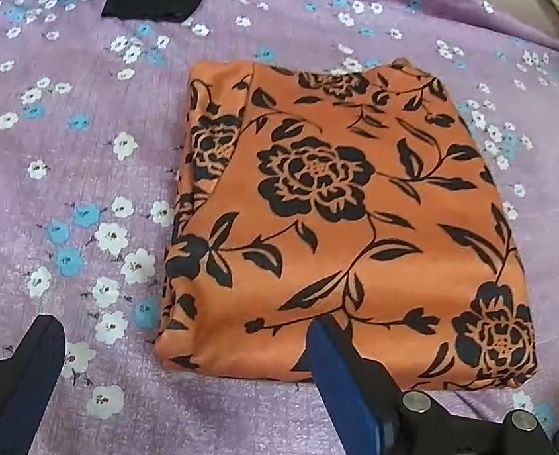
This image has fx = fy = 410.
Say whether the spot at pixel (509, 123) is located less than 0.6m from the camera that shot this. Reply YES or NO.
YES.
Guess how far the spot at pixel (262, 221) is from the lens.
0.230m.
Tell me which of the spot at pixel (234, 28) and the spot at pixel (45, 246) is more distant from the lens.
The spot at pixel (234, 28).
In this image, which is closer: the spot at pixel (478, 191) or the spot at pixel (424, 320)?
The spot at pixel (424, 320).
What's the z-distance of the spot at pixel (522, 330) from the camera?
0.215m.
